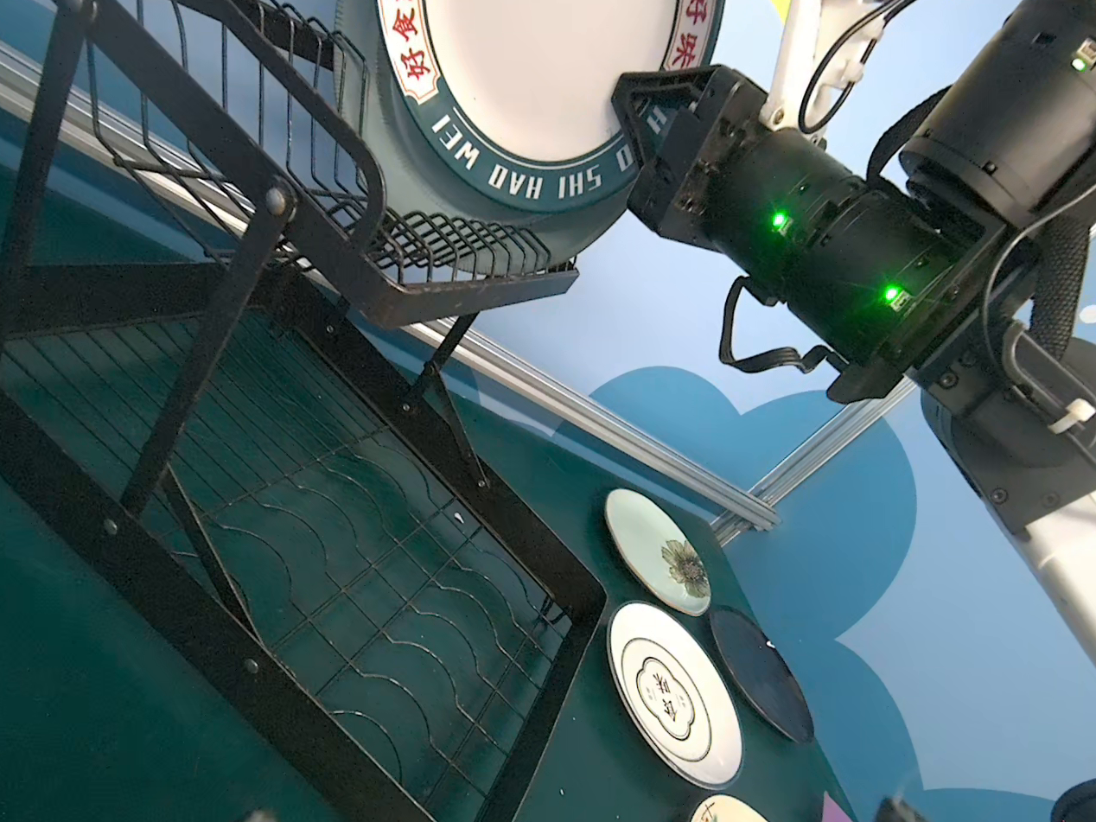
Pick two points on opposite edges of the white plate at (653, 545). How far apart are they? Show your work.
Physical size ≈ 19.6 cm
Edge pixels: (610, 493), (705, 611)
Apparent size = √((705 - 610)² + (611 - 493)²) = 151 px
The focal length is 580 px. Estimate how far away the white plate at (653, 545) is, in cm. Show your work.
Depth = focal length × physical size / apparent size = 580 × 19.6 / 151 = 75.3 cm
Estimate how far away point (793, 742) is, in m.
0.74
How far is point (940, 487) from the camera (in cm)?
86.5
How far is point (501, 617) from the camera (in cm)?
51.4
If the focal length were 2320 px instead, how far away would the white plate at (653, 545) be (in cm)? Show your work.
Depth = focal length × physical size / apparent size = 2320 × 19.6 / 151 = 301.1 cm
